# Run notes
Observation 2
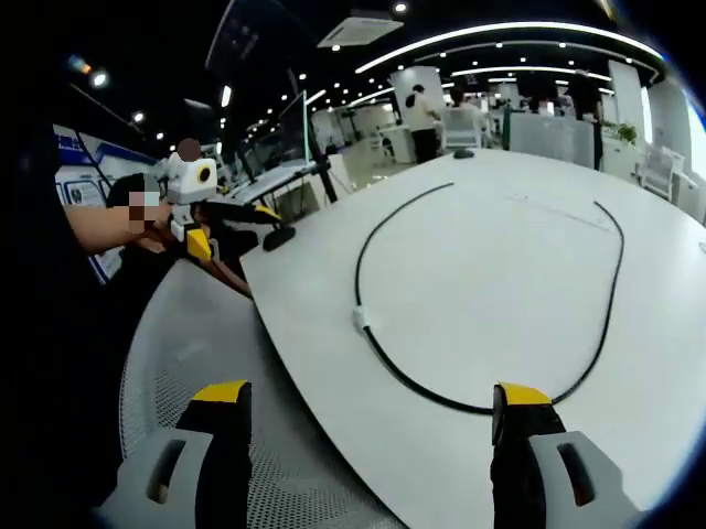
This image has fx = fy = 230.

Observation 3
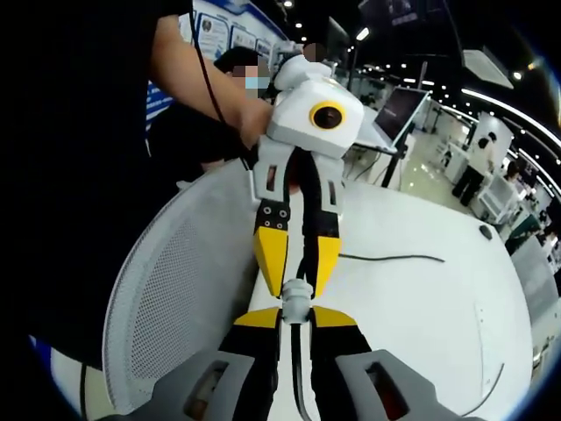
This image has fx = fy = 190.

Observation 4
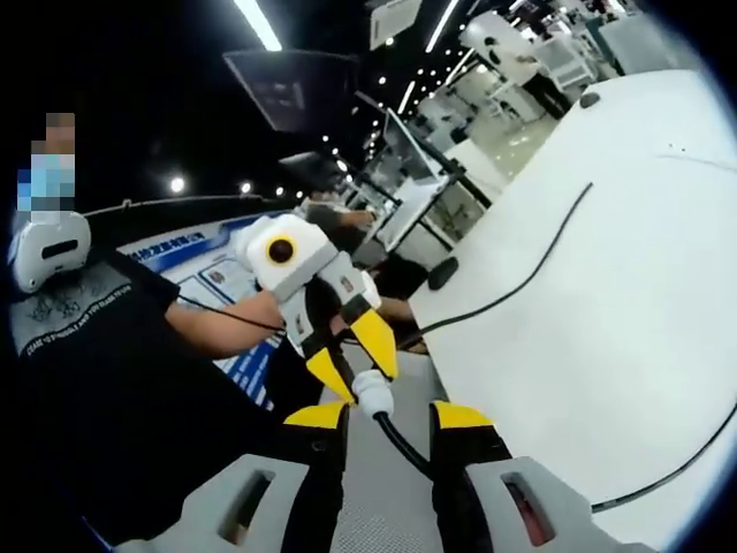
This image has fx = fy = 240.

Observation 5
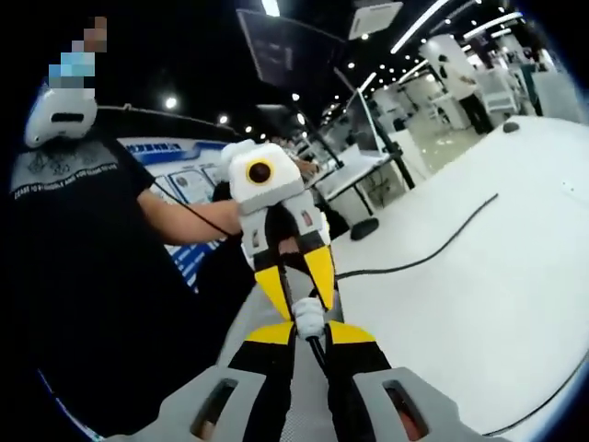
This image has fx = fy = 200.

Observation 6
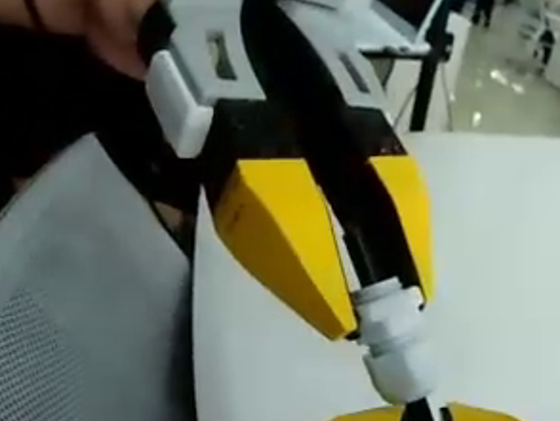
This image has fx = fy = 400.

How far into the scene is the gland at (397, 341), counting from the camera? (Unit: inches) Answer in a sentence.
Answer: The gland at (397, 341) appears at a camera distance of 3.7 in.
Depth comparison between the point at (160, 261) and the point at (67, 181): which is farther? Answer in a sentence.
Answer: Between the point at (160, 261) and the point at (67, 181), the one lying at greater depth is the point at (160, 261).
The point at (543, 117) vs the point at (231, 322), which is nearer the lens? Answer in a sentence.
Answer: Of the point at (543, 117) and the point at (231, 322), the one in front from the camera's view is the point at (231, 322).
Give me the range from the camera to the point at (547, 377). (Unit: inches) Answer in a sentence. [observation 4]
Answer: From the lens, the point at (547, 377) is about 8.4 in away.
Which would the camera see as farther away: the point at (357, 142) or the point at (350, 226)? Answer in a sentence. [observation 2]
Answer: Of the pair the point at (357, 142) and the point at (350, 226), the one farther out is the point at (357, 142).
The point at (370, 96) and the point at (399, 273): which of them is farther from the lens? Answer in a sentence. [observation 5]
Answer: Depth comparison of the point at (370, 96) and the point at (399, 273): the farther is the point at (370, 96).
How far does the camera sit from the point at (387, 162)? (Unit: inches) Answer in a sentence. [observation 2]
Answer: Along the camera's viewing axis, the point at (387, 162) is 164.1 in out.
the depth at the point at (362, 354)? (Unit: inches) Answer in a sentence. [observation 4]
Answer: The point at (362, 354) has a depth from the camera of 16.0 in.
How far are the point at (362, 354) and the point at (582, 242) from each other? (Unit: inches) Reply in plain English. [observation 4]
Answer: Straight-line distance, the point at (362, 354) to the point at (582, 242): 16.0 in.
